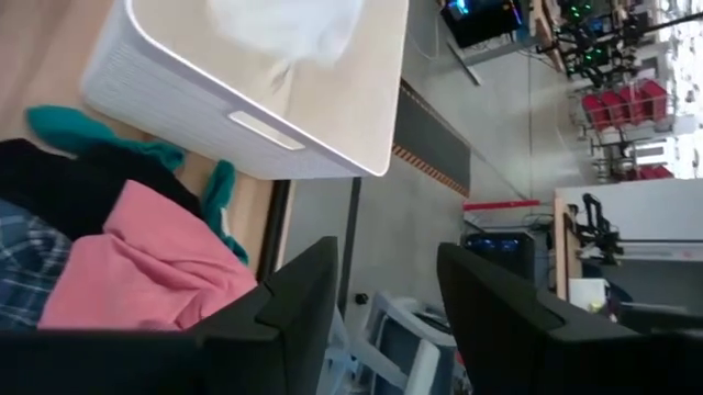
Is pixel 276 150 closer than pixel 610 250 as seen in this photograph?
Yes

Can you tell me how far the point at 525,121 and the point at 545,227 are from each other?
226.9 cm

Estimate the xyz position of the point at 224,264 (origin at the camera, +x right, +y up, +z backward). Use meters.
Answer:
(-0.129, -0.072, -0.375)

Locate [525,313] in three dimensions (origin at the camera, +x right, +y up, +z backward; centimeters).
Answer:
(3.2, -2.1, -6.3)

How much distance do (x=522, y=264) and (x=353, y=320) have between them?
1.545 meters

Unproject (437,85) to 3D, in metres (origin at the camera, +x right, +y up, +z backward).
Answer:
(0.716, 0.890, -2.835)

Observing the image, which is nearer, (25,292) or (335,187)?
(25,292)

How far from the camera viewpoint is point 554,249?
258.5 centimetres

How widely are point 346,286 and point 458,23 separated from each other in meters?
2.454

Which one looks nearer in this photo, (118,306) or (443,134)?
(118,306)

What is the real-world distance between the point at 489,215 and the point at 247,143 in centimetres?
305.5

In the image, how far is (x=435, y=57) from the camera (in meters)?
2.841

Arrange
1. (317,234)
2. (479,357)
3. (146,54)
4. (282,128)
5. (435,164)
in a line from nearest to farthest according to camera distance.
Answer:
(479,357), (146,54), (282,128), (317,234), (435,164)

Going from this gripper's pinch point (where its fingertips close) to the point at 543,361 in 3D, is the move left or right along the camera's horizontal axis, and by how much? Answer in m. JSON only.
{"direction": "right", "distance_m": 0.022}

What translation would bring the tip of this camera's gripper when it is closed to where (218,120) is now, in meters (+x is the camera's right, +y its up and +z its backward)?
(-0.133, 0.091, -0.228)

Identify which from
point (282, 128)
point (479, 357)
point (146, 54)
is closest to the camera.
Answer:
point (479, 357)

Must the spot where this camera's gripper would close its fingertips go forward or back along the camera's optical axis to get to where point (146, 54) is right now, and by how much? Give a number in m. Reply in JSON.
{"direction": "forward", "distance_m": 0.136}

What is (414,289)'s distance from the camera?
7.699ft

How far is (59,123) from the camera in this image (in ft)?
1.096

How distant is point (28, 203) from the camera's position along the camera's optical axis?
306mm

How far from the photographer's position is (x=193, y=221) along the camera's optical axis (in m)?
0.379

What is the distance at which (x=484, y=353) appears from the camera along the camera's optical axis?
0.257ft

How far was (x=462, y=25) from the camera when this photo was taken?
9.892 feet

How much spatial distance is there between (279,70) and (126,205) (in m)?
0.326

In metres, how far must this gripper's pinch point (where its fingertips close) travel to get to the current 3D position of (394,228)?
2.157

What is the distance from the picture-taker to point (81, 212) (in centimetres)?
32.7

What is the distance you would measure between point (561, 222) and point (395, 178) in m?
1.294
